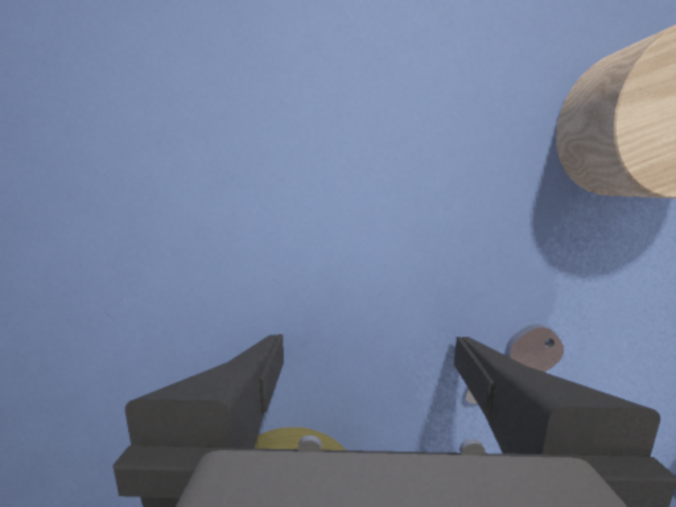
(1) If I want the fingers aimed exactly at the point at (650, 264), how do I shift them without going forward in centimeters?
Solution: right by 10.8 cm; up by 3.4 cm
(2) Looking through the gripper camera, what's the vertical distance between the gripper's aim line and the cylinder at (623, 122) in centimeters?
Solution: up by 8.1 cm
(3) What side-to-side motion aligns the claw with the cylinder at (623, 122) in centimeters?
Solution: right by 6.7 cm
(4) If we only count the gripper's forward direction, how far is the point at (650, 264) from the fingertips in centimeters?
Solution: 0.6 cm
